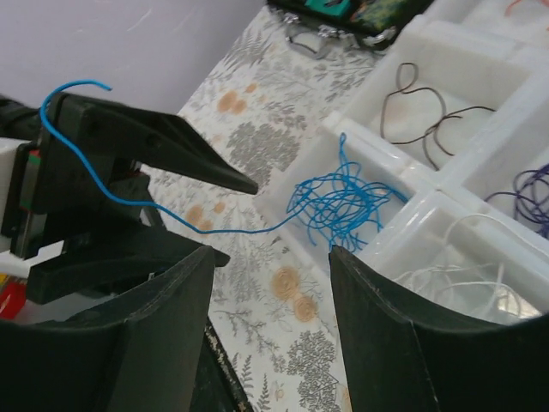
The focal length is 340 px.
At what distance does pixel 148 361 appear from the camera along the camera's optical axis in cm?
7.3

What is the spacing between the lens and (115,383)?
0.06m

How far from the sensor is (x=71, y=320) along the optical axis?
6.9cm

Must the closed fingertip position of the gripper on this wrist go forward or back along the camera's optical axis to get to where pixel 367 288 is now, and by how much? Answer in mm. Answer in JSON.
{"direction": "back", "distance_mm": 55}

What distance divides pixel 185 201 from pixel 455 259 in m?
0.42

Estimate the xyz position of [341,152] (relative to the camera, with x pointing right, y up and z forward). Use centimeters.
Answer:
(7.4, 6.3, 37.2)

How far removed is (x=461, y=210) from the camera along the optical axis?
241 millimetres

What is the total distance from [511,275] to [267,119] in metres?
0.39

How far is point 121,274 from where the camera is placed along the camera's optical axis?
20.4 cm

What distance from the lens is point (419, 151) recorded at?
35.8 centimetres

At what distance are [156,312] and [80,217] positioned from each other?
6.03 inches

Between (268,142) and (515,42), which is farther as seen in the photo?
(268,142)

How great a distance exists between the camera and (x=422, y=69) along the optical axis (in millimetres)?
361

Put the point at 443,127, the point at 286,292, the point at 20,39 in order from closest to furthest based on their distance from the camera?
the point at 443,127, the point at 286,292, the point at 20,39

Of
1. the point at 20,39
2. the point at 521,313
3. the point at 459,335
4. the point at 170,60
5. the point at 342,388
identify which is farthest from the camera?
the point at 170,60

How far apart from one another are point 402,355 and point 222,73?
2.194ft

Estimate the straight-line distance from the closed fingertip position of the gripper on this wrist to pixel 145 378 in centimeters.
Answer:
8.4

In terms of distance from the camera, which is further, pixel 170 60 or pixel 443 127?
pixel 170 60

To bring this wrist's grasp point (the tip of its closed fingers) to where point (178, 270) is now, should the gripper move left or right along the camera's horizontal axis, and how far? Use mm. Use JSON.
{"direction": "left", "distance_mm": 30}

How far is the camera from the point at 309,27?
53.1 cm

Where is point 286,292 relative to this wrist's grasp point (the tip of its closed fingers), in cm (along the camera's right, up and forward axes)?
(1.5, -7.7, 24.4)

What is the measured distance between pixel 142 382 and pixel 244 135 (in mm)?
499

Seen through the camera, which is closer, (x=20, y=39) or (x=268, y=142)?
(x=268, y=142)

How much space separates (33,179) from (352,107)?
12.60 inches

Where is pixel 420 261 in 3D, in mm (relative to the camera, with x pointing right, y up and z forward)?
(125, -44, 287)

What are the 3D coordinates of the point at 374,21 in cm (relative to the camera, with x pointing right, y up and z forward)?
(12.2, 23.2, 41.0)

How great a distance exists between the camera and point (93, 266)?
18.9 cm
